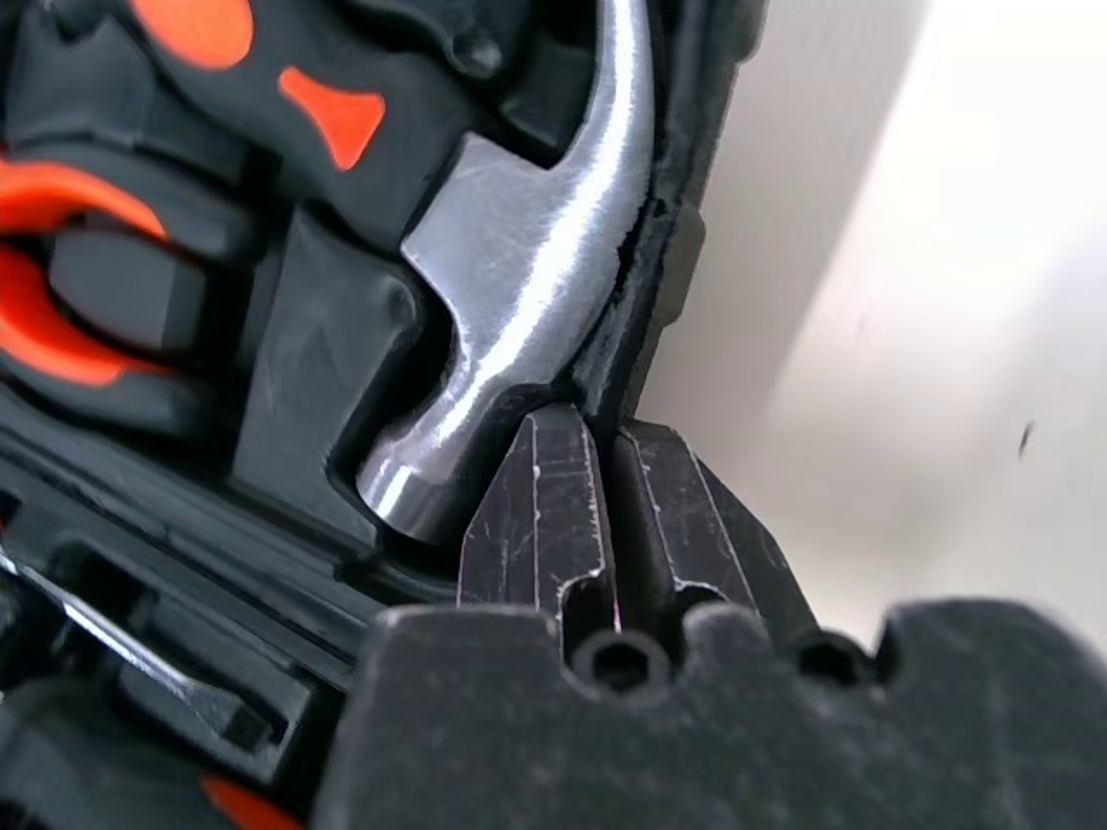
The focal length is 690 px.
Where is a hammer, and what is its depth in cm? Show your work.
Position in the image: (516, 241)
Edge pixels: (425, 212), (600, 310)
Size in pixels = sqrt((600 - 425)^2 + (310 - 212)^2) = 201 px
Real size: about 3.0 cm
Depth = focal length * real size / size in pixels = 690 * 3.0 / 201 = 10.3 cm
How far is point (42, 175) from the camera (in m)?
0.117
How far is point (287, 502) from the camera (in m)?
0.113
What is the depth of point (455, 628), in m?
0.053
